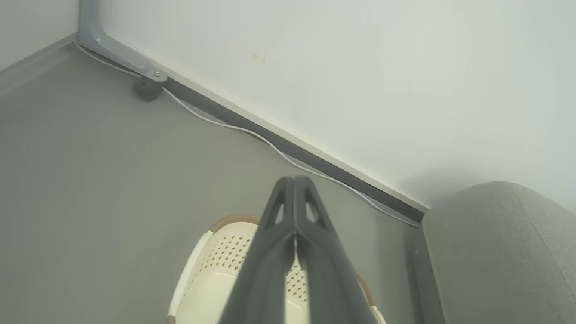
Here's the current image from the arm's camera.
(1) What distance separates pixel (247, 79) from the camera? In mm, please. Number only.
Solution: 743
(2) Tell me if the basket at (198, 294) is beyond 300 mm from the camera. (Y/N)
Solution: Y
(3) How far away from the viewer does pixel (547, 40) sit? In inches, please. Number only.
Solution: 21.4
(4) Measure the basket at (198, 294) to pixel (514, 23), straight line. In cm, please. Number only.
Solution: 78.0
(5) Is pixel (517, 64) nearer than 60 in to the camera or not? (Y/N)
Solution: Y
